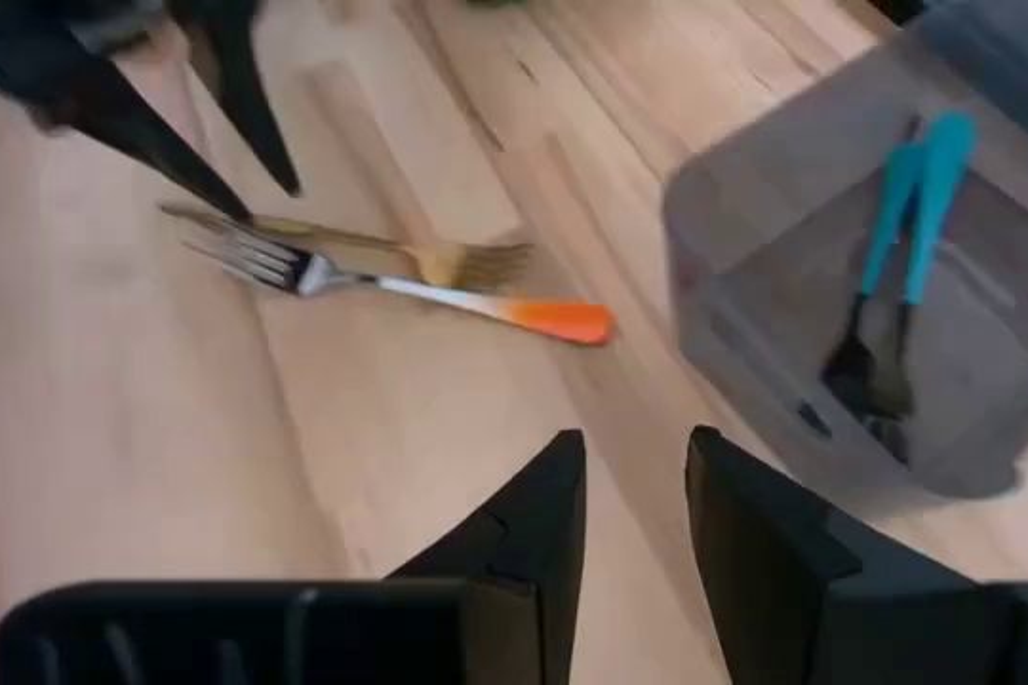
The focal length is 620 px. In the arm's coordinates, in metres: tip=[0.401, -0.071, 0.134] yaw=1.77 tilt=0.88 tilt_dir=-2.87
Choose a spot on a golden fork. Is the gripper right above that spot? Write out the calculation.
Golden fork: at (455, 265)
Where the gripper would land: (643, 579)
Gap right in the picture ≈ -0.085 m
Gap up in the picture ≈ 0.145 m
Picture right, in the arm's axes = (cos(yaw), sin(yaw)) = (cos(1.77), sin(1.77)) = (-0.198, 0.980)
Picture up, in the arm's axes = (-sin(yaw), cos(yaw)) = (-0.980, -0.198)
Move = gap right × picture right + gap up × picture up = -0.085 × (-0.198, 0.980) + 0.145 × (-0.980, -0.198) = (-0.125, -0.112) m
Target = tip + move = (0.401, -0.071) + (-0.125, -0.112) = (0.276, -0.183) m
Length of the move = √((-0.125)² + (-0.112)²) = 0.168 m
Lined up (within 0.02 m)? 0.168 ≥ 0.02, so no
